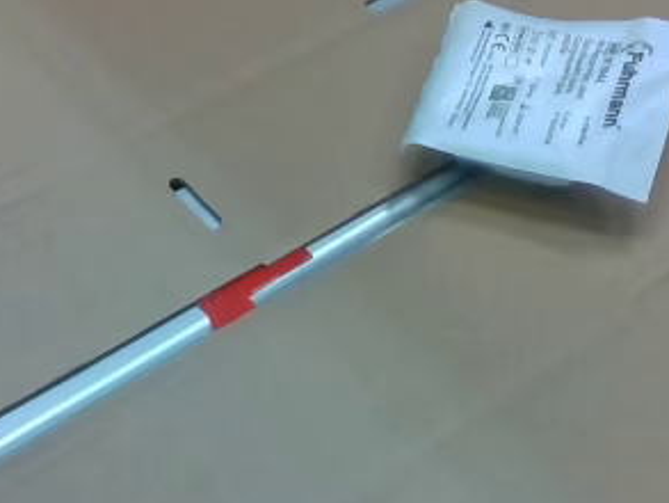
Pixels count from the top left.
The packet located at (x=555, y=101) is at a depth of 46.6 cm.
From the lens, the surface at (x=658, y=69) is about 46.7 cm away.
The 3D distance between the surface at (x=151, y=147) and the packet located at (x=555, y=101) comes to 13.9 cm.
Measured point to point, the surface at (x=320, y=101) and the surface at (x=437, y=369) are 12.4 cm apart.
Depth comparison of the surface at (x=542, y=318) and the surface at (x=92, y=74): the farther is the surface at (x=92, y=74).
